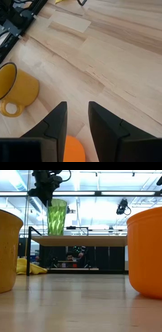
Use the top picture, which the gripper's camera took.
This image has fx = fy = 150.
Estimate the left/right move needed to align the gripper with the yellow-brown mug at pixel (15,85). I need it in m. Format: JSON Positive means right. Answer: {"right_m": -0.136}
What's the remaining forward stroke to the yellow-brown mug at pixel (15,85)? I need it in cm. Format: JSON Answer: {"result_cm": 23.9}
